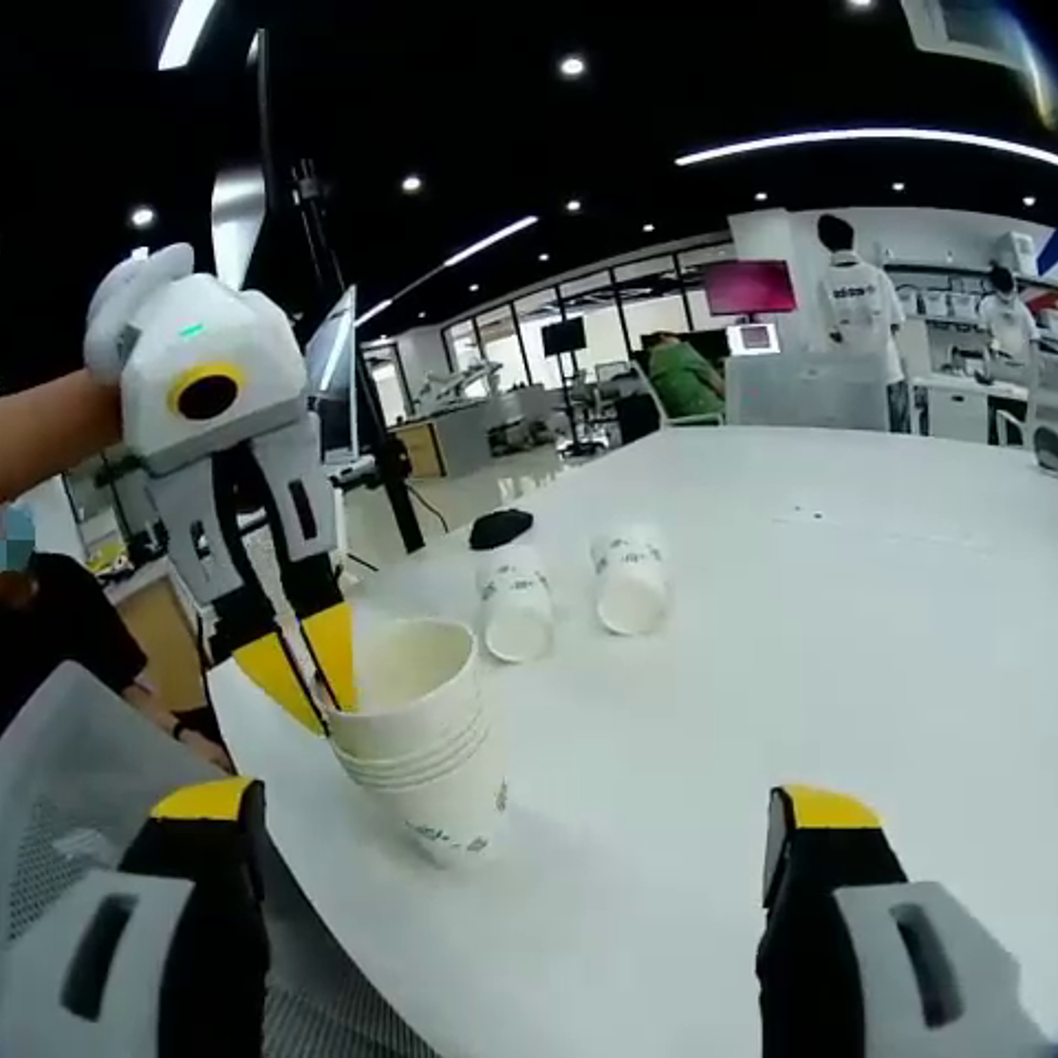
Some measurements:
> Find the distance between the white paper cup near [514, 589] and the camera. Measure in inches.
14.5 in.
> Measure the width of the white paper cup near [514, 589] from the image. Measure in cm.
5.6 cm.
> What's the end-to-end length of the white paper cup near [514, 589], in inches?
4.0 in.
